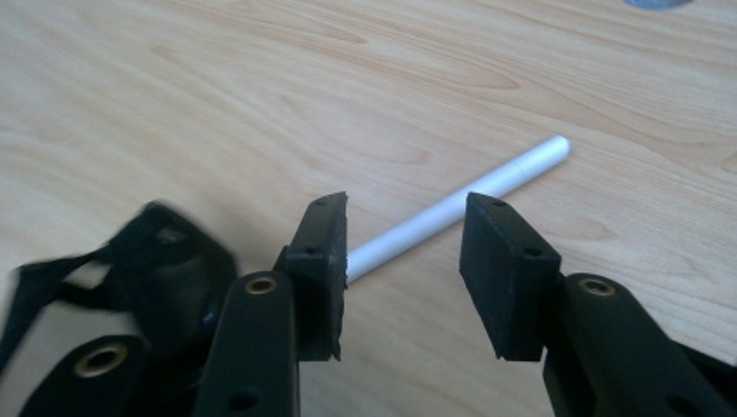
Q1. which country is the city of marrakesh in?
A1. marrakesh is in morocco.

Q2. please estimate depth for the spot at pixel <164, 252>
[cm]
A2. It's 13.3 cm away.

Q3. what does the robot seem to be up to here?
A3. it looks like it's reaching for the white pen-like stick to pick it up.

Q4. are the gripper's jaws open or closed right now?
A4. they're open

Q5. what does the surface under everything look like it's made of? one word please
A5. wood

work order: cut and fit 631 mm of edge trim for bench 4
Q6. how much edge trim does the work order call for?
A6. it calls for 631 mm of edge trim.

